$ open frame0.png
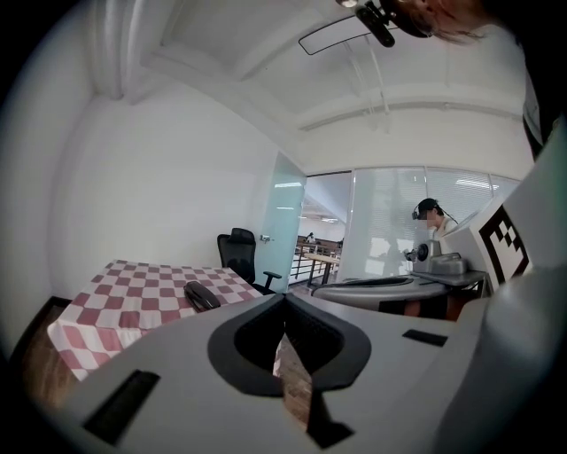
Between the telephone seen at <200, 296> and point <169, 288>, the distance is 0.20 meters.
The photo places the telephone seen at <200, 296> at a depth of 0.43 meters.
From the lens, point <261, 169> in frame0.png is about 1.80 meters away.
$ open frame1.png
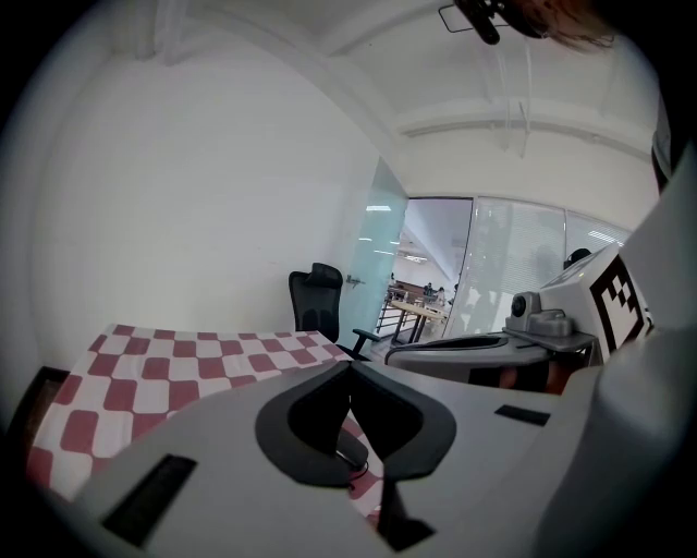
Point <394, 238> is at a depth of 2.10 meters.
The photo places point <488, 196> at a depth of 1.48 meters.
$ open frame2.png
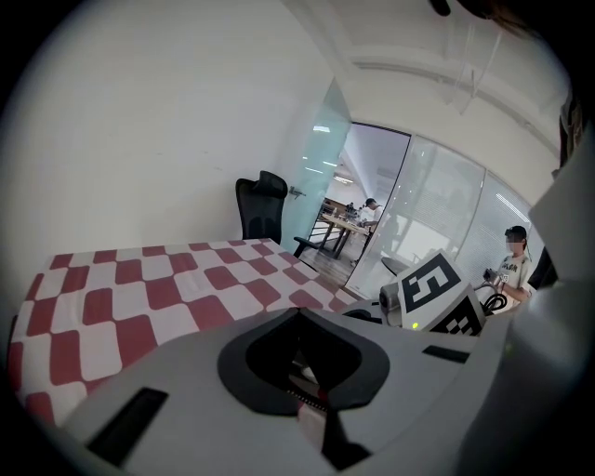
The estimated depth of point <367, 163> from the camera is 2.09 meters.
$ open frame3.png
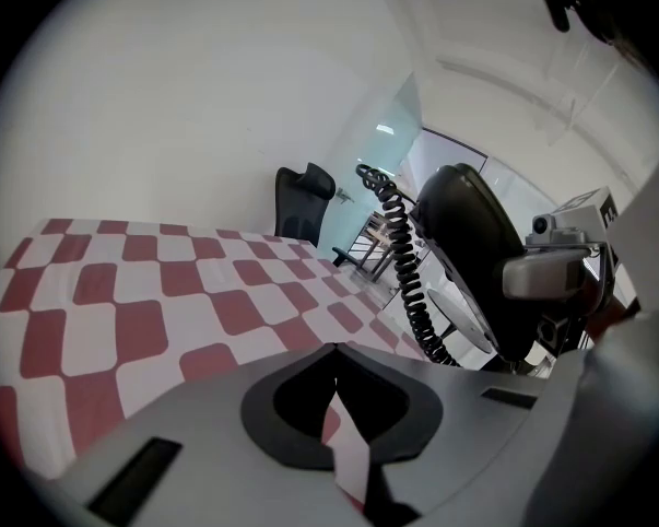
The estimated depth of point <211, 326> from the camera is 0.19 meters.
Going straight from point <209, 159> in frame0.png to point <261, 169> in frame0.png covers 0.74 meters.
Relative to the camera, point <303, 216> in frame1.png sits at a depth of 1.18 meters.
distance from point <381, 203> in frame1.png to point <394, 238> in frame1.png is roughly 0.53 meters
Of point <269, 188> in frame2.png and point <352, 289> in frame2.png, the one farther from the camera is point <352, 289> in frame2.png.
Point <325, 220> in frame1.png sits 1.32 meters from the camera.
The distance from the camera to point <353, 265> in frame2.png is 2.87 meters.
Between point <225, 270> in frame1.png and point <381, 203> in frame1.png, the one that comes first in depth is point <225, 270> in frame1.png.
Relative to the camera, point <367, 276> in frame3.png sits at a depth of 3.20 meters.
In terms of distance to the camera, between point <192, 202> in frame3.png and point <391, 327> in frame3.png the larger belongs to point <192, 202> in frame3.png.
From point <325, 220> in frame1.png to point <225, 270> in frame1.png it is 0.84 meters.
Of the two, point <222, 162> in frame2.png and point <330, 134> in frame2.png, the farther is point <330, 134> in frame2.png.
